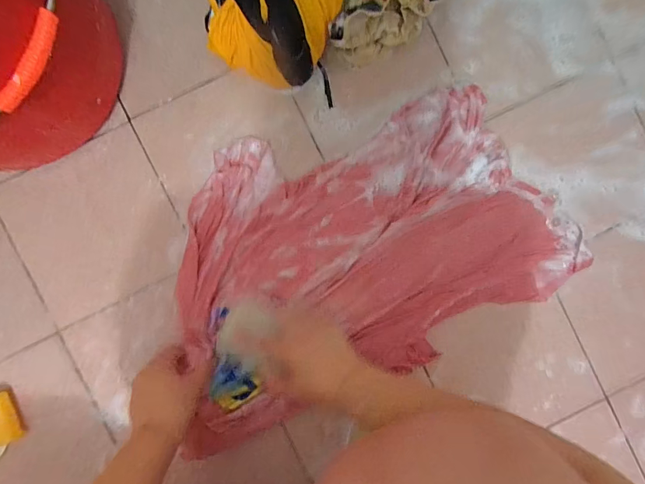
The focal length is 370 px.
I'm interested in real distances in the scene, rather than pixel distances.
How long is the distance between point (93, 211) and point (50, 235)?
0.063 metres

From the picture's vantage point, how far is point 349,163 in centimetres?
47.9

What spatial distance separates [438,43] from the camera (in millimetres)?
477

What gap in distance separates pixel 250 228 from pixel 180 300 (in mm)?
128

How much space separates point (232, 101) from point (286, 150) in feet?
0.307

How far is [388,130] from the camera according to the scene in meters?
0.477

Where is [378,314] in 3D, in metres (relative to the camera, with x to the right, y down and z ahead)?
(0.073, 0.094, 0.478)

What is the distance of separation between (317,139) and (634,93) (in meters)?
0.420

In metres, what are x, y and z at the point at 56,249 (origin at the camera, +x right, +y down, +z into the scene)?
(-0.343, 0.009, 0.473)

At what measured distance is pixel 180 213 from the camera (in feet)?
1.553

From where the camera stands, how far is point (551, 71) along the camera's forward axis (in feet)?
1.559

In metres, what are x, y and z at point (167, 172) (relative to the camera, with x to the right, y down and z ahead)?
(-0.201, -0.090, 0.475)

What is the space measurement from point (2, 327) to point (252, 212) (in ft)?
1.153

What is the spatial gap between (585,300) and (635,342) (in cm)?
8.9

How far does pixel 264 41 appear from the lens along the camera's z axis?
40.7 centimetres

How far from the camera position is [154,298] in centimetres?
47.3

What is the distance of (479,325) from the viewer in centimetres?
48.0

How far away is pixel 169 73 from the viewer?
47.1 cm
